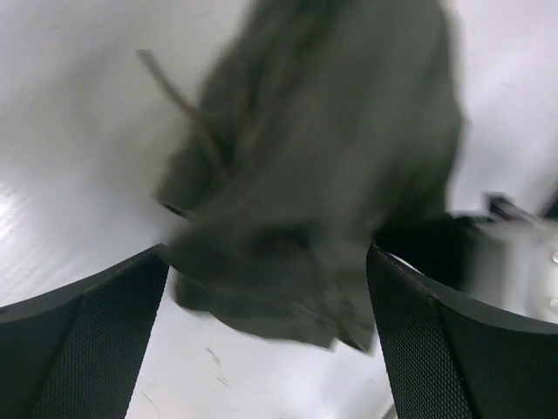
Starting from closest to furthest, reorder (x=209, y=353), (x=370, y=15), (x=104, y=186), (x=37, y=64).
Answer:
(x=37, y=64), (x=104, y=186), (x=370, y=15), (x=209, y=353)

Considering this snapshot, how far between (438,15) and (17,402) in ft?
1.118

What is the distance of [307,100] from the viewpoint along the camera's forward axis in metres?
0.207

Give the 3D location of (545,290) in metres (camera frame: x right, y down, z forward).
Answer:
(0.106, 0.032, 0.134)

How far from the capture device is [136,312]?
116 mm

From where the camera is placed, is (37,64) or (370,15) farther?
(370,15)

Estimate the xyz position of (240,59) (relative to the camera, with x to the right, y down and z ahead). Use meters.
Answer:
(-0.023, -0.092, 0.209)

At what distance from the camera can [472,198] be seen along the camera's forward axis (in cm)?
39.8

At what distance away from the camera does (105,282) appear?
9.8cm

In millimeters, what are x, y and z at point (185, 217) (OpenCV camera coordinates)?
(-60, 5, 220)

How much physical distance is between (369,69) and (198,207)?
14.6 cm

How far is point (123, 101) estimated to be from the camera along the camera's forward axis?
183 millimetres

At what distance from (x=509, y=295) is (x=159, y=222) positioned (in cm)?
18.7

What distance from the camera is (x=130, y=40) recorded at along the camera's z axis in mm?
177

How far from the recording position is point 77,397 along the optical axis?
0.083 m

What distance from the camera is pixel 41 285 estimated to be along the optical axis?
0.615ft

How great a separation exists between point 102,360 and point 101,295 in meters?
0.019

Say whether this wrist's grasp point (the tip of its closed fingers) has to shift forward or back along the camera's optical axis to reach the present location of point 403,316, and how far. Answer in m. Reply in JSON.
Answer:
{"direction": "back", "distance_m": 0.047}

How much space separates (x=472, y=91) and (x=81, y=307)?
1.253ft

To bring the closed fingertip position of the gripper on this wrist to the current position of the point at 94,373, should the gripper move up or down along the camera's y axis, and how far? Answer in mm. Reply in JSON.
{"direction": "down", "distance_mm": 27}

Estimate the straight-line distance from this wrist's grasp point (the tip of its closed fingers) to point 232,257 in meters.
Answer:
0.073

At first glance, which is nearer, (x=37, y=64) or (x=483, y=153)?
(x=37, y=64)

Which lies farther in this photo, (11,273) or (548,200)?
(548,200)

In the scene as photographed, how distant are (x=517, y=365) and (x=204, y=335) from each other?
23.2 cm

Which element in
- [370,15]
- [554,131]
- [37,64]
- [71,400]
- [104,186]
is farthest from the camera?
[554,131]

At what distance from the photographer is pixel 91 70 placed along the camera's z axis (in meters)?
0.172

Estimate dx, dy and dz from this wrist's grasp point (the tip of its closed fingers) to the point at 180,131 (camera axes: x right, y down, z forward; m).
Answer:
(-0.052, -0.063, 0.054)
